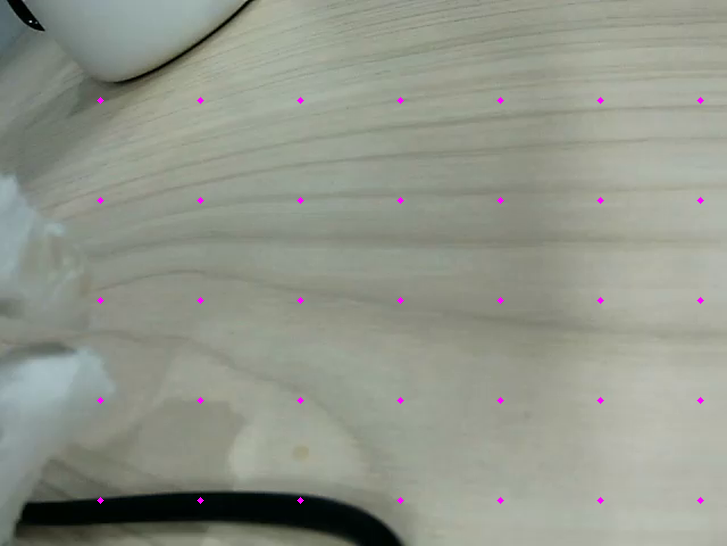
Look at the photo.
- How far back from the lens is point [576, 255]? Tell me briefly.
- About 8.7 centimeters from the camera.
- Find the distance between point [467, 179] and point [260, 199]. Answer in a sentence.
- That's roughly 4.1 centimeters.
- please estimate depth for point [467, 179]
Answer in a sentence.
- That's 10.4 centimeters.
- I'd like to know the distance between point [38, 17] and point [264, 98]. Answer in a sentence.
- I get 10.1 centimeters.
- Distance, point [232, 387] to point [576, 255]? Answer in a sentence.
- It comes to 5.3 centimeters.
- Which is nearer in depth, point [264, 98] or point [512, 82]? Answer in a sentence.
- Point [512, 82] is nearer.
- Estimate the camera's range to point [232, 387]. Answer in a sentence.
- It's about 9.9 centimeters away.
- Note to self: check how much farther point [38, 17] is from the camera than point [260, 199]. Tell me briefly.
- Around 4.9 centimeters deeper.
